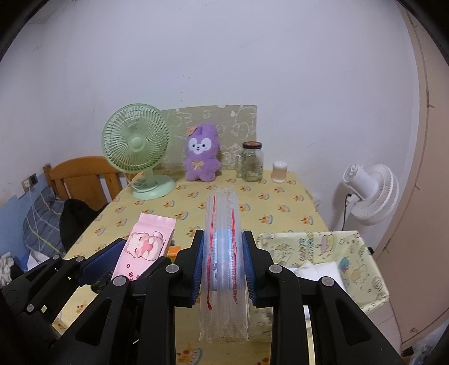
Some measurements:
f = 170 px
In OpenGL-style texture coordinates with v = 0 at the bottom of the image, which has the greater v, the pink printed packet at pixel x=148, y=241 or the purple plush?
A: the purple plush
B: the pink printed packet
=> A: the purple plush
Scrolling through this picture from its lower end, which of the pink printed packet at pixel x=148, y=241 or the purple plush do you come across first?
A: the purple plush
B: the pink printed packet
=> B: the pink printed packet
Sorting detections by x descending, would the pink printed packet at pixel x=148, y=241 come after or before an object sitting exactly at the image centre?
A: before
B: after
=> B: after
